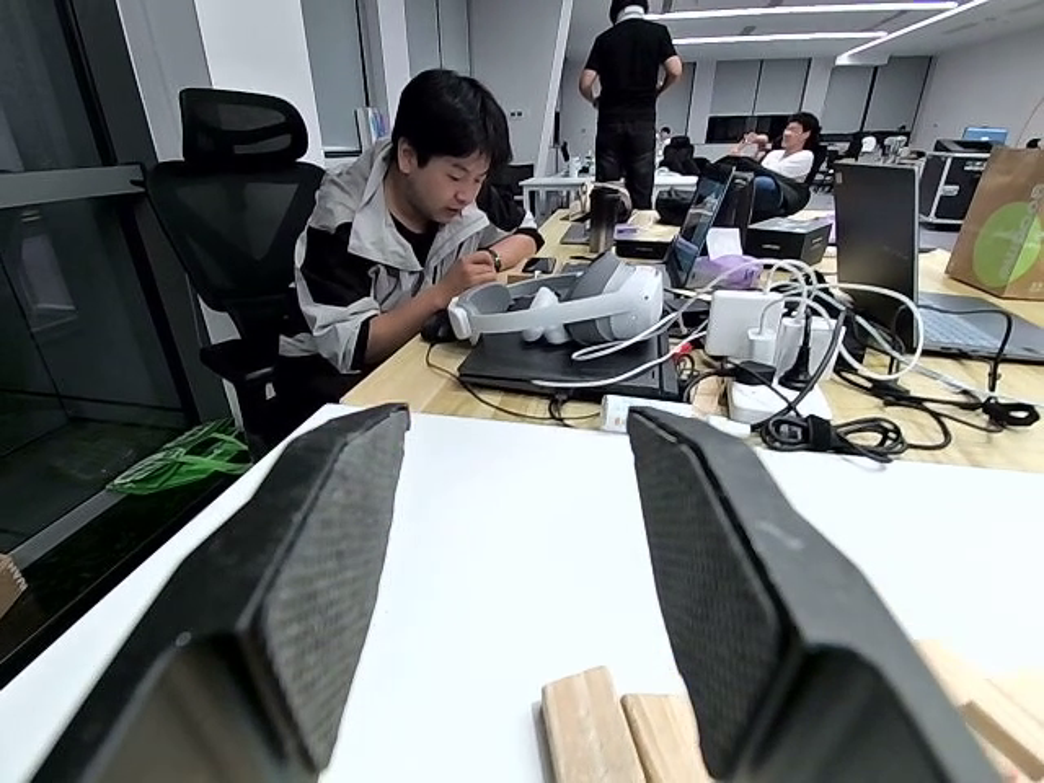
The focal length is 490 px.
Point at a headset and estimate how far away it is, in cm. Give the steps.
Position in the image: (604, 305)
Opposite edges: (457, 337), (661, 284)
Span in pixels = √((661 - 457)² + (337 - 284)²) = 211 px
Real span ≈ 28.0 cm
Depth = focal length · real span / span in pixels = 490 · 28.0 / 211 = 65.0 cm
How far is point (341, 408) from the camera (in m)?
0.56
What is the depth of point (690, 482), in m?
0.07
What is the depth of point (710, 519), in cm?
6.4
